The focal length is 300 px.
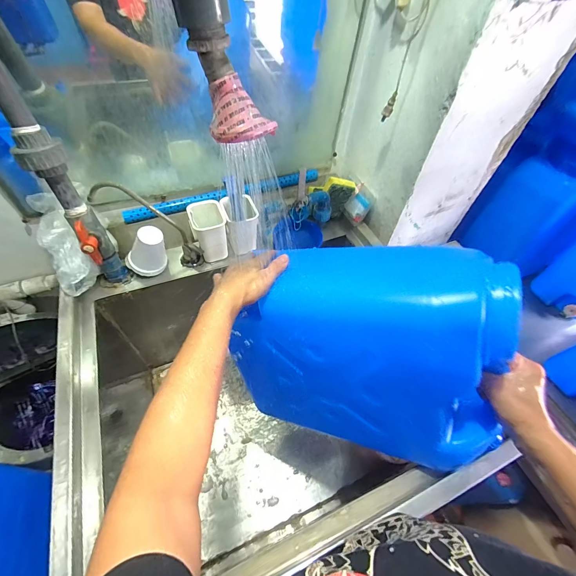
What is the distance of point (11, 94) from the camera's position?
0.42 metres

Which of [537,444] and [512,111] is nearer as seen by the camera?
[537,444]

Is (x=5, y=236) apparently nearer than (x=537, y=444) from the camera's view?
No

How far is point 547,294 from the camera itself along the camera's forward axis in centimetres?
100.0

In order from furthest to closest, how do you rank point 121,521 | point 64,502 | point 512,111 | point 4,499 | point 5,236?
point 5,236, point 512,111, point 4,499, point 64,502, point 121,521

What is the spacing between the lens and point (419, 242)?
32.91 inches

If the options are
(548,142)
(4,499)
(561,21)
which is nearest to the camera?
(561,21)

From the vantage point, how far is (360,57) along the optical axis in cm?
64.9

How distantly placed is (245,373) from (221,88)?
1.442 feet

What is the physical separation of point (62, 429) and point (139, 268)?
1.079 ft

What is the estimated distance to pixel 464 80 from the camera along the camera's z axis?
0.47m

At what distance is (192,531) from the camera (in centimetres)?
23.8

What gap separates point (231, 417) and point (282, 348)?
1.801 feet

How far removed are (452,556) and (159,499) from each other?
236mm

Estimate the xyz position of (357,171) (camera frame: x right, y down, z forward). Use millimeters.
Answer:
(188, -312, 796)

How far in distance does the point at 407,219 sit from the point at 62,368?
775 mm

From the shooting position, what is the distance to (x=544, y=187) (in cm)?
77.8

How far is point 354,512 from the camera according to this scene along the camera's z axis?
1.414 feet

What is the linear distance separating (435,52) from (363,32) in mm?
209

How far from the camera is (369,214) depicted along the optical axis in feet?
2.60

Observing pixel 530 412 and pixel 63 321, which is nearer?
pixel 530 412

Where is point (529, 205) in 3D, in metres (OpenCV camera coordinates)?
(0.684, -0.232, 0.838)

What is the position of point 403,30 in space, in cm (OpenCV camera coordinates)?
(21.0, -46.8, 53.9)
